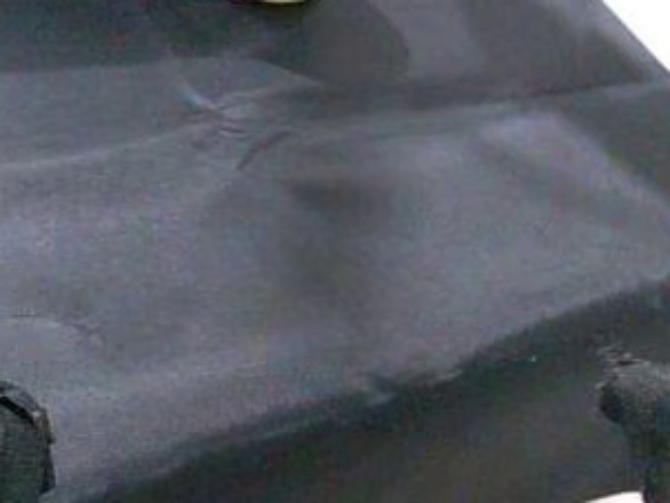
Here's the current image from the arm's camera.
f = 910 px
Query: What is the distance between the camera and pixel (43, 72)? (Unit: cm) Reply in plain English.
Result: About 25.1 centimeters from the camera.
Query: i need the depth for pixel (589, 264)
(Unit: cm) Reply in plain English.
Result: It's roughly 29.2 centimeters from the lens.
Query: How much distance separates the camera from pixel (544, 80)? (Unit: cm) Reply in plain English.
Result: 36.1 centimeters.
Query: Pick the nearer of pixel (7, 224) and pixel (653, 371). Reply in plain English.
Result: Going with pixel (653, 371).
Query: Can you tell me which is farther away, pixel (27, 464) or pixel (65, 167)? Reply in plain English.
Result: I'd go with pixel (65, 167).
